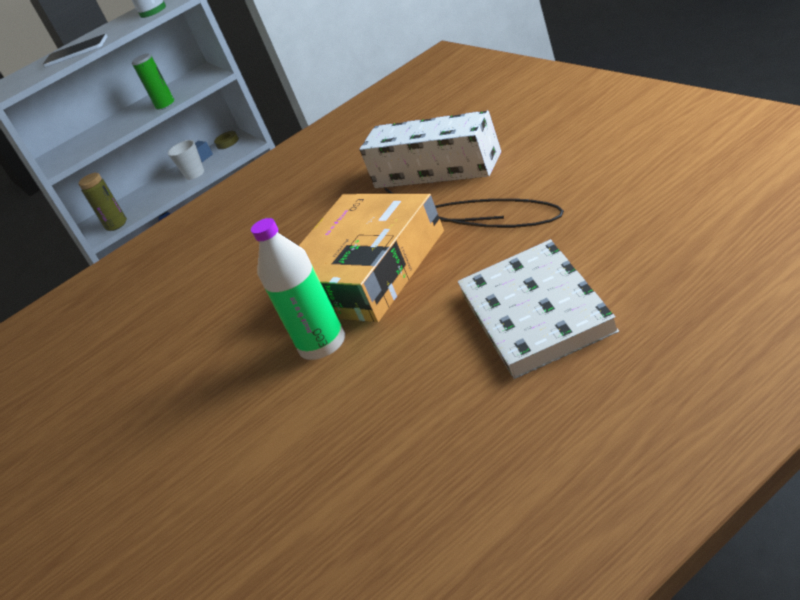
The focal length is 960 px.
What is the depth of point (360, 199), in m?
1.401
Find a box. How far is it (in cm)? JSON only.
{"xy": [371, 250], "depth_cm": 128.0}
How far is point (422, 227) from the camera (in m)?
1.335
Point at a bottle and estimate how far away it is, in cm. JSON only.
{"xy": [296, 293], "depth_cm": 118.2}
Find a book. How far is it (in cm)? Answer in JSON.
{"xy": [536, 308], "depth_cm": 113.6}
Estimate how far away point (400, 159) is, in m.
1.497
